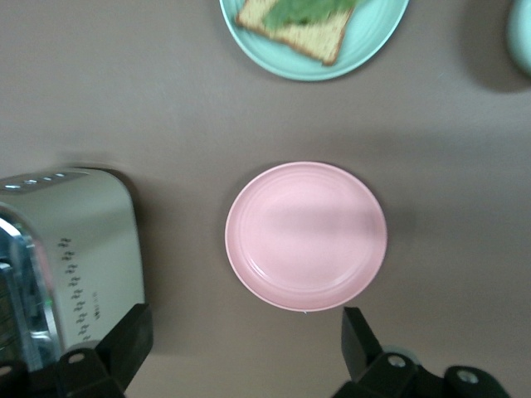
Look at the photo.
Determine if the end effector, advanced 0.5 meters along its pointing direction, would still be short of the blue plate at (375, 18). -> No
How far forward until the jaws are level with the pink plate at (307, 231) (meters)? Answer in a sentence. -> Along where the gripper points, the separation between its tips and the pink plate at (307, 231) is 0.255 meters.
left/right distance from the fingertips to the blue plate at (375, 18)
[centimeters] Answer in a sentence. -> The lateral move that lines the hand up with the blue plate at (375, 18) is 12.5 centimeters to the right.
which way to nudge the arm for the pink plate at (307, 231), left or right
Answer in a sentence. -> In this image, the pink plate at (307, 231) sits on the gripper's right.
